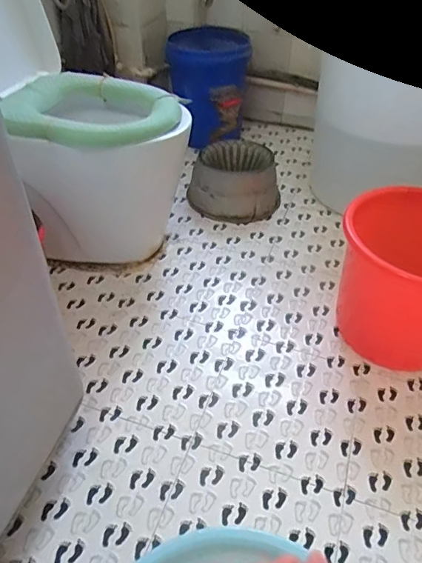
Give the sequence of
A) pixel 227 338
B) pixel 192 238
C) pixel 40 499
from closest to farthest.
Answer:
1. pixel 40 499
2. pixel 227 338
3. pixel 192 238

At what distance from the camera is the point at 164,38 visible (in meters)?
1.736

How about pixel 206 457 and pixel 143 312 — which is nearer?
pixel 206 457

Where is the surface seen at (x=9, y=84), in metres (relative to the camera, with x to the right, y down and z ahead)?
(-0.469, -0.457, 1.052)

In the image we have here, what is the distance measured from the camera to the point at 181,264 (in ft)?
4.286

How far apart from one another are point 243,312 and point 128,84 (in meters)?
0.684

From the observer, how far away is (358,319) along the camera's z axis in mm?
1071

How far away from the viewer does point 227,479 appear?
2.803 ft

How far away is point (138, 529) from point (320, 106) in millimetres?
1272

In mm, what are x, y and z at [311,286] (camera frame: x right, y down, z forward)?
(276, 13, 1244)

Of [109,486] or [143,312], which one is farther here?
[143,312]

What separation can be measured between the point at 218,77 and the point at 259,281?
81.0 cm

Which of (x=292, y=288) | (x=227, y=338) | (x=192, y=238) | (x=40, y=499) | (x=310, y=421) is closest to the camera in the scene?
(x=40, y=499)

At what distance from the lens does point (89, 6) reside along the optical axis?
1.501 metres

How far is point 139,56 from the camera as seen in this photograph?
1719 mm

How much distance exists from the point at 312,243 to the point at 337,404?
56.4 cm

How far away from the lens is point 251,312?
45.87 inches

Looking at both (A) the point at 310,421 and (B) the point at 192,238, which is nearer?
(A) the point at 310,421

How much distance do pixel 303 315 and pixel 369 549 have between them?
0.540 metres

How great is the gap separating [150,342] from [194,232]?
1.504ft

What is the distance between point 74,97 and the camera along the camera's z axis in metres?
1.164

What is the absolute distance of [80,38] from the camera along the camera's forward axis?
1517 mm

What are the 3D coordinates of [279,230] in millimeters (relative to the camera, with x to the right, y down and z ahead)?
(216, -160, 1428)
